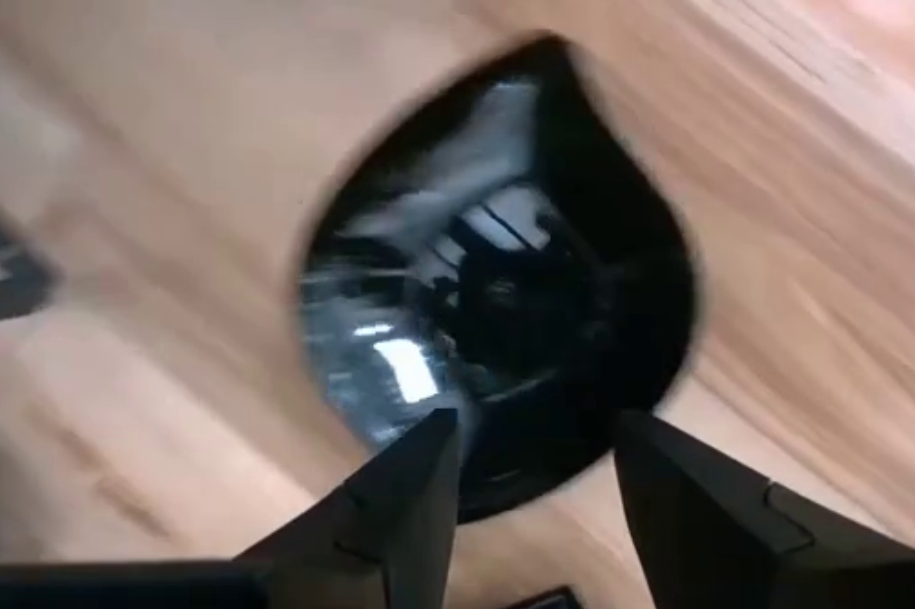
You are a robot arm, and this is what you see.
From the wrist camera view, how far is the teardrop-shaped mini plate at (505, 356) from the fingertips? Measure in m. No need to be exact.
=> 0.03 m
